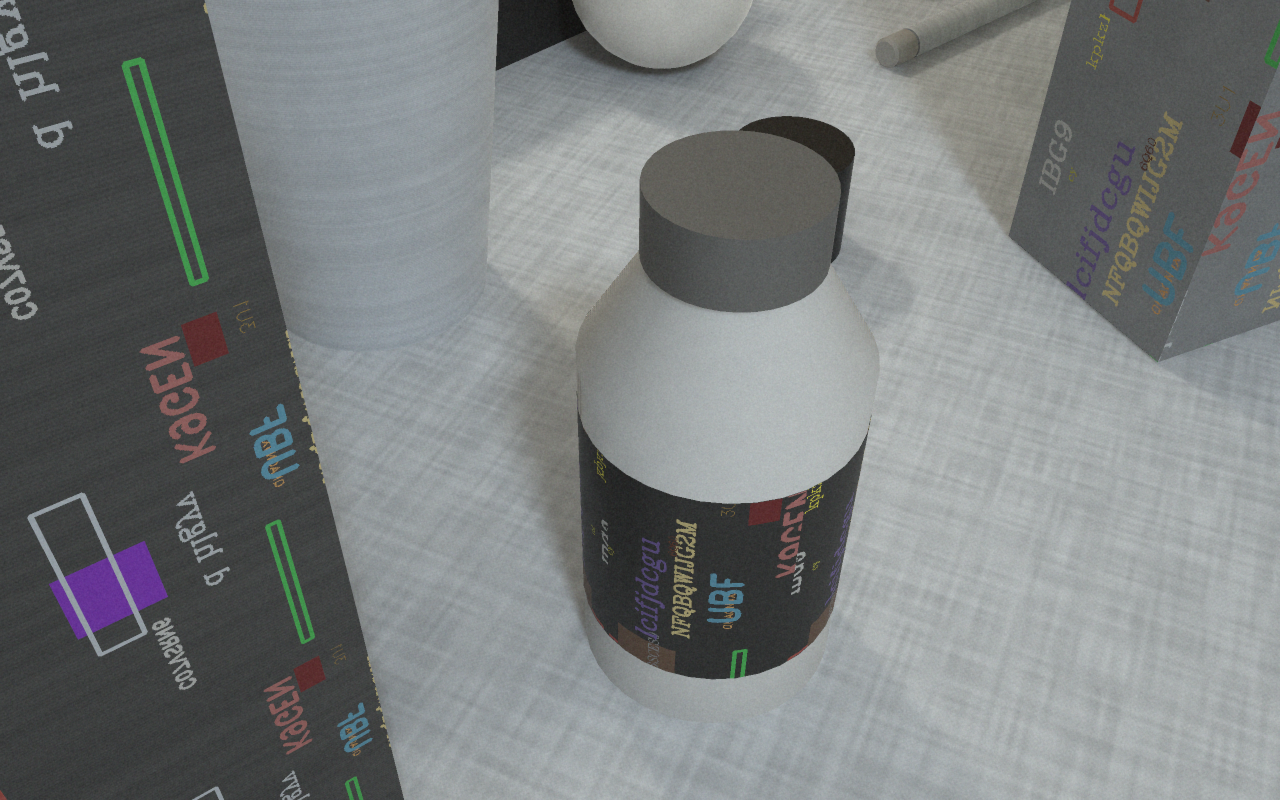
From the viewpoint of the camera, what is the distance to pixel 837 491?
19.7 centimetres

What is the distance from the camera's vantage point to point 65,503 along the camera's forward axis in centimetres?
12.8

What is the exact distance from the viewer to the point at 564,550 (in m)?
0.262

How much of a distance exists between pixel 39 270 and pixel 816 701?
0.169 meters

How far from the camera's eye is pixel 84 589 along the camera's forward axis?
0.136 m

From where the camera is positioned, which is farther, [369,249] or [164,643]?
[369,249]

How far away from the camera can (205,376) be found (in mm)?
130

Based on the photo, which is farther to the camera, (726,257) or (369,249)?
(369,249)

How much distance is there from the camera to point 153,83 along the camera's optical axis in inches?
4.26

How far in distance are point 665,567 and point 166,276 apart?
10.5 cm

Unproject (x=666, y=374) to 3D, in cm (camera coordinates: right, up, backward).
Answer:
(0.4, 0.4, -18.0)

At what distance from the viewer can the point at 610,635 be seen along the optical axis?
0.743ft

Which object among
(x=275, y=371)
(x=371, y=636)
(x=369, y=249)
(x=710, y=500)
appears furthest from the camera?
(x=369, y=249)

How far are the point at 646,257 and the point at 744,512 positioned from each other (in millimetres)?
44

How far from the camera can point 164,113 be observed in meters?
0.110

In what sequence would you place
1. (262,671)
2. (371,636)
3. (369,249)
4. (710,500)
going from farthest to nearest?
(369,249)
(371,636)
(710,500)
(262,671)

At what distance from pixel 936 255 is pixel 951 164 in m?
0.052

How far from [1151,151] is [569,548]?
17.3 cm

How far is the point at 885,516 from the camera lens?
0.887 ft

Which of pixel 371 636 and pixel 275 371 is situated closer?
pixel 275 371

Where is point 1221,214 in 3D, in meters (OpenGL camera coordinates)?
(0.137, 0.044, -0.279)

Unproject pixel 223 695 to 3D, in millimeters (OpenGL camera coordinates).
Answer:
(-57, -40, -161)

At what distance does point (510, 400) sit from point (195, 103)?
18.8cm
